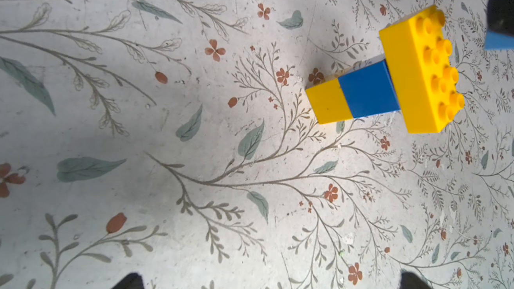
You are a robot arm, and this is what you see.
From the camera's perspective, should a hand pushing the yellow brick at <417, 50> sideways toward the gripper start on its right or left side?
right
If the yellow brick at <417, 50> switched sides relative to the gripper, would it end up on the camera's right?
no
